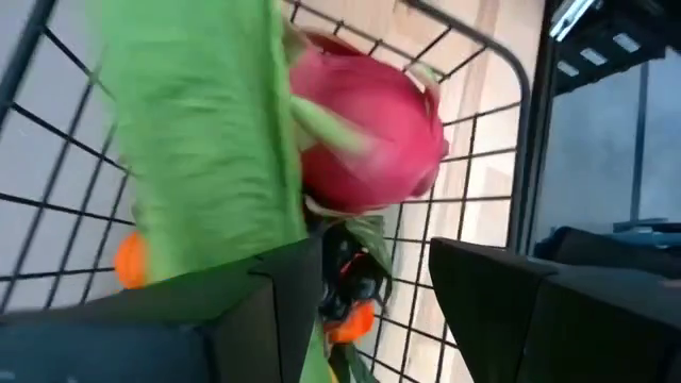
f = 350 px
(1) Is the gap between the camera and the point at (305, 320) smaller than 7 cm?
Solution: no
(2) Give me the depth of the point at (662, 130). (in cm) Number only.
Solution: 210
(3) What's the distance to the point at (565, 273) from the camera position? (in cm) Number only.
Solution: 6
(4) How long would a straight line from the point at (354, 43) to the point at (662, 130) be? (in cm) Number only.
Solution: 266
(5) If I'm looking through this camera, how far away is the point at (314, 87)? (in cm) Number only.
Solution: 16
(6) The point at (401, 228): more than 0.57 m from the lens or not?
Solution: no
